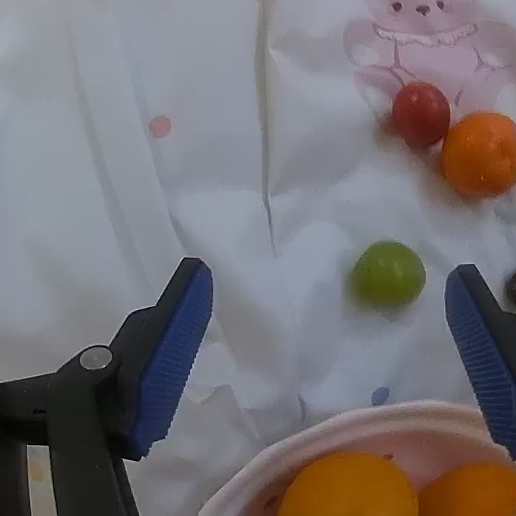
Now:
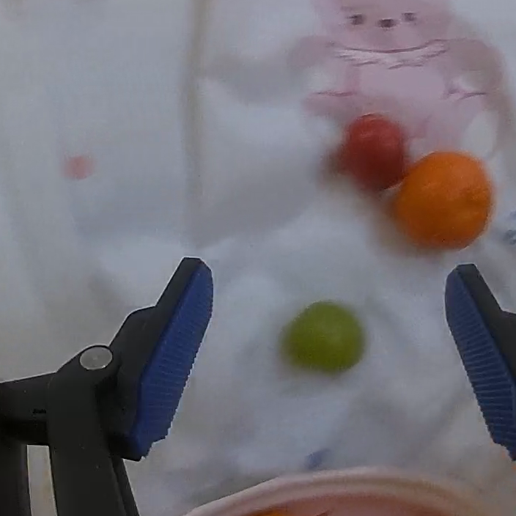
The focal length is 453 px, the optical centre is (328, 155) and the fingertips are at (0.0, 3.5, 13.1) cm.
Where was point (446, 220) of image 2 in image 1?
[484, 172]
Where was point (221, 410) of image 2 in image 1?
[293, 348]
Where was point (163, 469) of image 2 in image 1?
[234, 410]
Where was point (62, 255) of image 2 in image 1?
[145, 205]
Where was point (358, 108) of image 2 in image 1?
[403, 79]
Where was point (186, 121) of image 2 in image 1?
[258, 87]
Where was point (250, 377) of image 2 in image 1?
[319, 316]
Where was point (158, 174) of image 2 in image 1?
[235, 132]
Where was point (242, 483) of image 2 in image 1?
[310, 421]
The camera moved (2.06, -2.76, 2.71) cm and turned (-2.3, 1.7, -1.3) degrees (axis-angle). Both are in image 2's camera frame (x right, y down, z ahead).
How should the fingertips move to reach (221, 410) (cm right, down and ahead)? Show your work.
Match in image 1: (293, 348)
Lens distortion: too large to triangulate
Estimated depth ≈ 15.7 cm
Right of the camera ≈ -4.3 cm
Down from the camera ≈ 10.2 cm
Offset = (right, down, depth) − fingertips = (-4.3, 10.2, 15.7) − (0.0, 3.5, 13.1) = (-4.3, 6.7, 2.6) cm
Is that point where the fingertips would close? no
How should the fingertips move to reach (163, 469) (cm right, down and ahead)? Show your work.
Match in image 1: (234, 410)
Lens distortion: too large to triangulate
Estimated depth ≈ 14.1 cm
Right of the camera ≈ -6.6 cm
Down from the camera ≈ 12.6 cm
Offset = (right, down, depth) − fingertips = (-6.6, 12.6, 14.1) − (0.0, 3.5, 13.1) = (-6.6, 9.1, 1.0) cm
Is that point where the fingertips would close? no
